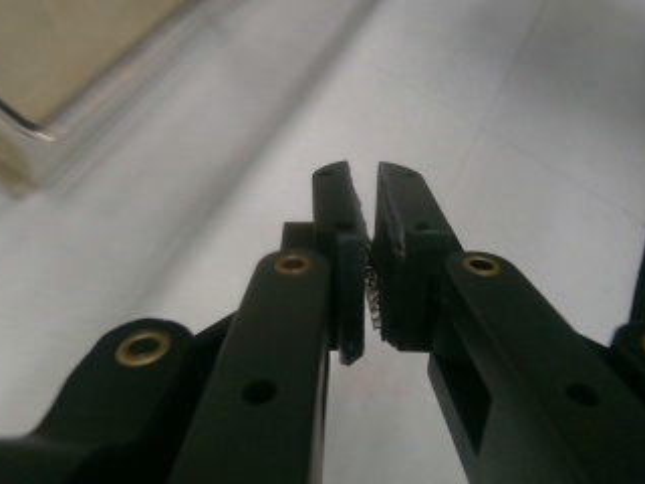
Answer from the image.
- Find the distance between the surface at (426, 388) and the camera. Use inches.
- 7.3 in
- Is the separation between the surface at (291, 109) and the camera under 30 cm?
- yes
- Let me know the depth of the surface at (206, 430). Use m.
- 0.051 m
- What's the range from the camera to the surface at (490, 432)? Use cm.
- 6.5 cm
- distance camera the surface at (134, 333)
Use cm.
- 6.7 cm
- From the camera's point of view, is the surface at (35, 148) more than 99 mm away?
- yes
